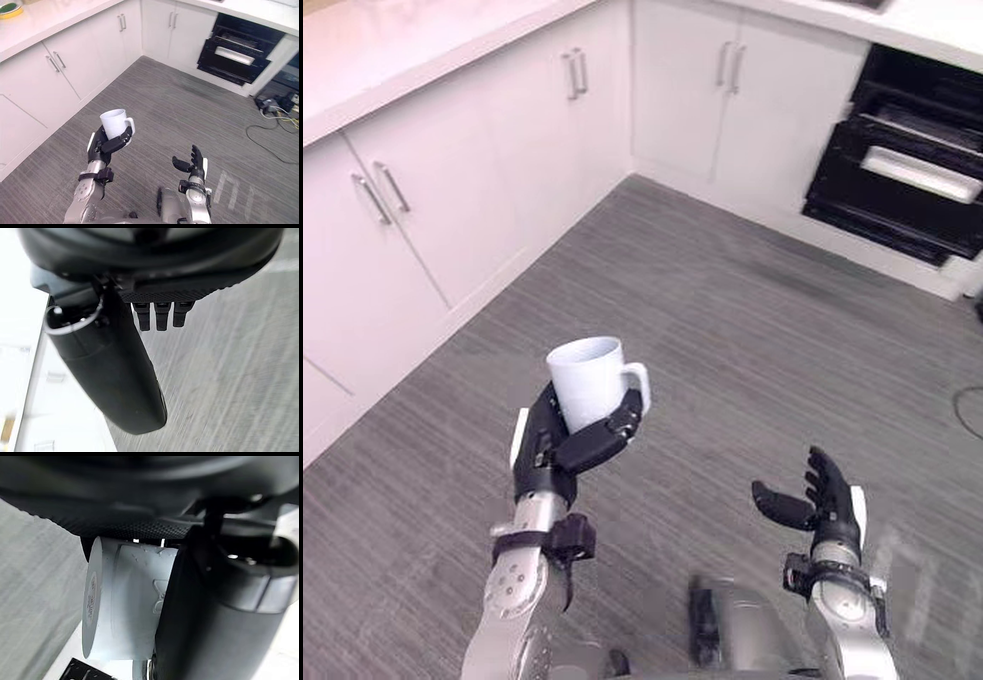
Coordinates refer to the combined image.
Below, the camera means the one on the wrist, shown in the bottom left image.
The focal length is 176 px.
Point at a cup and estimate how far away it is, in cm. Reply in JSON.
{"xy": [123, 606], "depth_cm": 7.2}
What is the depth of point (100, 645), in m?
0.074
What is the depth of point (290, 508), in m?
0.046
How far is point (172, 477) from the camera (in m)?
0.040
